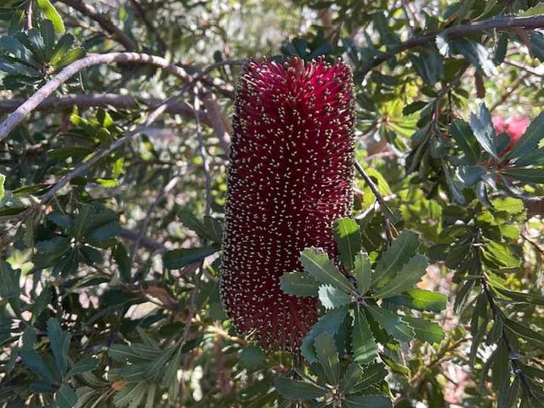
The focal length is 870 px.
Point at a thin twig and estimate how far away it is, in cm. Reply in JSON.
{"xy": [203, 155], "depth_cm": 65.6}
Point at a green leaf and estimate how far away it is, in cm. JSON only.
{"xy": [363, 338], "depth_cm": 47.1}
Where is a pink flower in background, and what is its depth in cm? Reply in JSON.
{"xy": [511, 127], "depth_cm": 73.2}
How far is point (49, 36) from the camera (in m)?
0.533
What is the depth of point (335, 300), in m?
0.466
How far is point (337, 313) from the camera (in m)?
0.474
